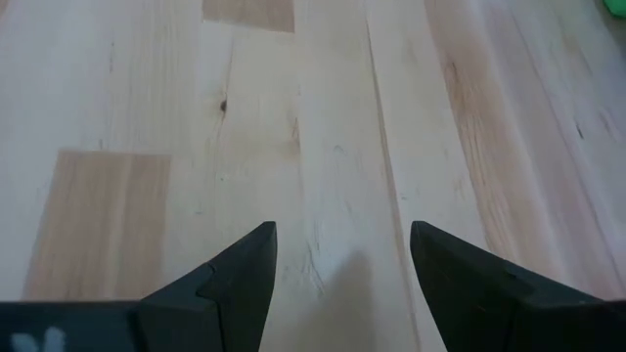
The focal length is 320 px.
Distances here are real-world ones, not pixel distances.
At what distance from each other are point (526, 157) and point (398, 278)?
0.11 metres

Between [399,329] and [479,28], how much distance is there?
0.650 feet

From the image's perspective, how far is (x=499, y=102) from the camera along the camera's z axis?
0.19m

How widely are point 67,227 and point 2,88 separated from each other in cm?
6.1

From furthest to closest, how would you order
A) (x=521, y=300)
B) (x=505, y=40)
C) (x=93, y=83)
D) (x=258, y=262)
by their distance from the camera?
(x=505, y=40) → (x=93, y=83) → (x=258, y=262) → (x=521, y=300)

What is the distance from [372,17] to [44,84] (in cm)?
16.5

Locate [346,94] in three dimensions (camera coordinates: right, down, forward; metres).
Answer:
(0.016, -0.042, 0.160)

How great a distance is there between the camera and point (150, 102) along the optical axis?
131mm

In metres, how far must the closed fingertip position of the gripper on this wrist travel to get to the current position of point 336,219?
0.02

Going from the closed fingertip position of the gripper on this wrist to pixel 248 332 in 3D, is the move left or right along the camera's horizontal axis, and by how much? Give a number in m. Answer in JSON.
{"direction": "left", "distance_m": 0.026}

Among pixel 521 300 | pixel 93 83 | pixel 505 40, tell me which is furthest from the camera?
pixel 505 40

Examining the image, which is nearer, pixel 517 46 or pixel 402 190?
pixel 402 190

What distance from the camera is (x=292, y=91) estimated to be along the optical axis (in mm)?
152

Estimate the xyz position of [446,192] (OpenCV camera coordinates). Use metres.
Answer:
(0.064, 0.007, 0.154)

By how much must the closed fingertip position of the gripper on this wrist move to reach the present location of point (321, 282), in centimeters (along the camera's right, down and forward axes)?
(-0.8, 2.2, 1.3)

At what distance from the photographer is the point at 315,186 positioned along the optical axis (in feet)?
0.45

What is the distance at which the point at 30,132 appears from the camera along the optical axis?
0.12 metres

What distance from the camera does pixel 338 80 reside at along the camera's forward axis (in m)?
0.16

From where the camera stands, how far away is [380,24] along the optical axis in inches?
7.36

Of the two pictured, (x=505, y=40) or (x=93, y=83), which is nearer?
(x=93, y=83)

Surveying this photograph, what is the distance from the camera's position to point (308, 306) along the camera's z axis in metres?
0.12

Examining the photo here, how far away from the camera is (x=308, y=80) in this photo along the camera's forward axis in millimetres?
157

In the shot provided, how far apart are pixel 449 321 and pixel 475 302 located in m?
0.01

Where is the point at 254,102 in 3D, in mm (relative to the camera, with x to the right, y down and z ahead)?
(-27, -34, 145)

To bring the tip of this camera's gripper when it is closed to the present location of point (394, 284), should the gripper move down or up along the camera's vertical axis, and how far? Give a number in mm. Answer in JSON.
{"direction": "down", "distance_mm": 25}

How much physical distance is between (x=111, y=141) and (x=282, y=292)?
0.09 m
